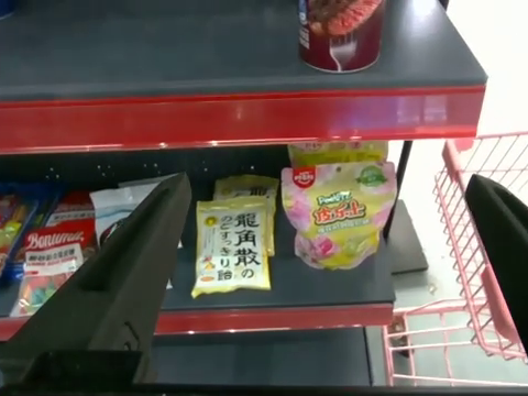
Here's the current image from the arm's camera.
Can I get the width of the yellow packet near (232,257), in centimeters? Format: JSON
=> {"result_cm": 12.0}
